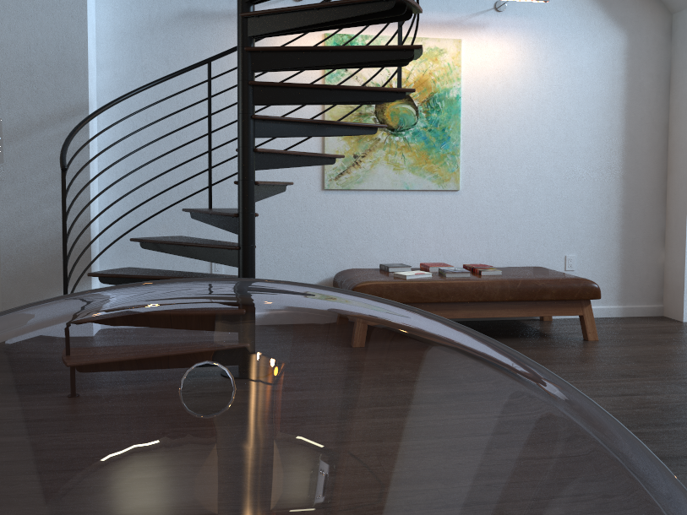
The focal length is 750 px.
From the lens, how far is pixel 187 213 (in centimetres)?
571

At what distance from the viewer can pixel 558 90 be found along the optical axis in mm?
6026

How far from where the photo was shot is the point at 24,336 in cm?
51

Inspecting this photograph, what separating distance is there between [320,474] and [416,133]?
216 inches

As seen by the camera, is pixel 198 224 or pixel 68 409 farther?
pixel 198 224

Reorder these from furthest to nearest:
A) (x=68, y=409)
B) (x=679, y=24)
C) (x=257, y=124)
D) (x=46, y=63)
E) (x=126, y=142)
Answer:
1. (x=679, y=24)
2. (x=126, y=142)
3. (x=46, y=63)
4. (x=257, y=124)
5. (x=68, y=409)

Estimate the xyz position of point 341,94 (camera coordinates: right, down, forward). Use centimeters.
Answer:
(-1, -95, 436)

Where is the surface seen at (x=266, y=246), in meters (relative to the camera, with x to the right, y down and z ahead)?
(-0.59, -0.09, 5.82)

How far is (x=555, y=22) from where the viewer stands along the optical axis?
597 cm

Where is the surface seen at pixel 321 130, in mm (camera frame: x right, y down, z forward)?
(-134, -775, 4550)

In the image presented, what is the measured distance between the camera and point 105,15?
18.0 feet

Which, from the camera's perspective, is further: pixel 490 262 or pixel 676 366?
pixel 490 262

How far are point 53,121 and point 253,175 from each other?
184 cm

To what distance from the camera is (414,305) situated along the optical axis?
514 cm

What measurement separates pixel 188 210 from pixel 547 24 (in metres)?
3.25

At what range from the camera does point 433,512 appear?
517 millimetres

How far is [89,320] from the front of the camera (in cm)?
53

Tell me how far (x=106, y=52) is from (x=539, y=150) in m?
3.44

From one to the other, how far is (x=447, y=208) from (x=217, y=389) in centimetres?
270

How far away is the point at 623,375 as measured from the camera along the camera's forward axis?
433cm

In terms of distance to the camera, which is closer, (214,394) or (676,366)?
(214,394)

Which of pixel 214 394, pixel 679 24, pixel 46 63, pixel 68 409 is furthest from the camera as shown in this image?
pixel 679 24

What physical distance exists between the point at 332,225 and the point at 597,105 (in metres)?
2.41
